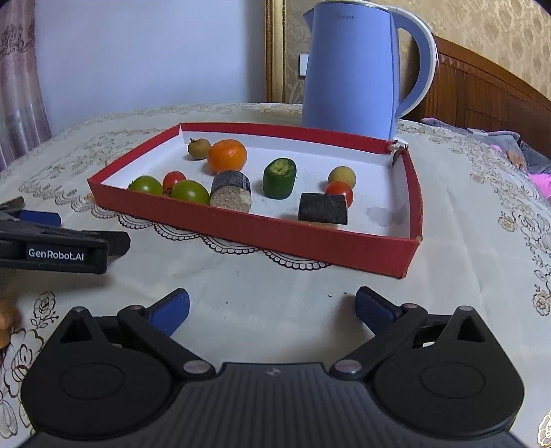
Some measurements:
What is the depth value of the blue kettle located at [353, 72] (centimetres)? The depth of the blue kettle located at [353, 72] is 29.1cm.
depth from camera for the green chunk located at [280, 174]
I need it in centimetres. From where the picture was taken, the green chunk located at [280, 174] is about 22.6cm away.
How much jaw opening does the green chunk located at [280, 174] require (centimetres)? The width of the green chunk located at [280, 174] is 2.9cm.
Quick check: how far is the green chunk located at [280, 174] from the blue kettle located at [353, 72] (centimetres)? The straight-line distance between the green chunk located at [280, 174] and the blue kettle located at [353, 72] is 20.5cm.
